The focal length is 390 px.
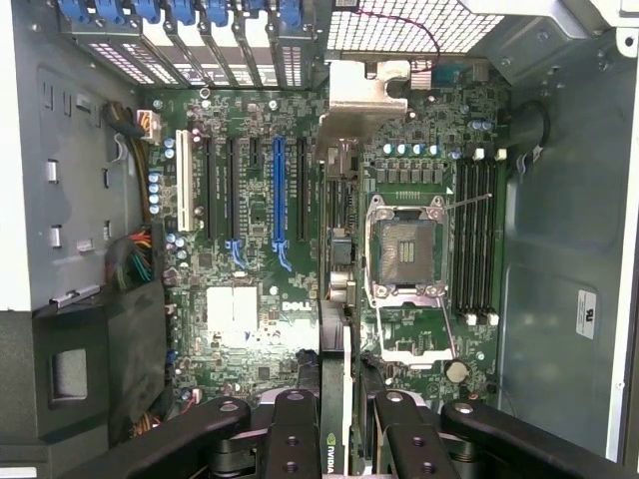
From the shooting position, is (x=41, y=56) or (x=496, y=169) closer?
(x=41, y=56)

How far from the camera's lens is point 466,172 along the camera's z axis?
13.86 inches

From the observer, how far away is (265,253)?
1.163 ft

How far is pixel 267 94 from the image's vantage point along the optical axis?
0.343m

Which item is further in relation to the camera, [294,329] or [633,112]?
[294,329]

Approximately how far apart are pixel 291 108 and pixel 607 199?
24.5cm

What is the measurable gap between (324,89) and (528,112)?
0.171 metres

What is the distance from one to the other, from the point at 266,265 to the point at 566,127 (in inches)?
10.15

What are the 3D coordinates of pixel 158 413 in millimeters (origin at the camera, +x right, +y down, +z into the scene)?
(-137, 145, 333)

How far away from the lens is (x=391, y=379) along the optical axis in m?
0.366

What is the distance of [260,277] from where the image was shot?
1.169 feet

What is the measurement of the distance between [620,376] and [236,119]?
33.0 cm

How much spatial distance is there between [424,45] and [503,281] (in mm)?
217

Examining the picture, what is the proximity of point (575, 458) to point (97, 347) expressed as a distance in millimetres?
244

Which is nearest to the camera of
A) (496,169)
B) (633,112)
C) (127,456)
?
(127,456)

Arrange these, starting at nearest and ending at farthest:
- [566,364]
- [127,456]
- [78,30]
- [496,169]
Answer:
[127,456], [78,30], [566,364], [496,169]

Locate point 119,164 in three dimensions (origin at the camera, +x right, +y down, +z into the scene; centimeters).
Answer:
(-15.8, -6.3, 30.9)

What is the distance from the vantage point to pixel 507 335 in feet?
1.172

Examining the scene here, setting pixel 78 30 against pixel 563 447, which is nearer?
pixel 563 447

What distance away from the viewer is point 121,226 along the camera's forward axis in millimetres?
312

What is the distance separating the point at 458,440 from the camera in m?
0.090

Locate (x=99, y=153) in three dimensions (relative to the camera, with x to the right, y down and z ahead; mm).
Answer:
(-157, -65, 279)

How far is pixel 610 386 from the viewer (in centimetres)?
22.3
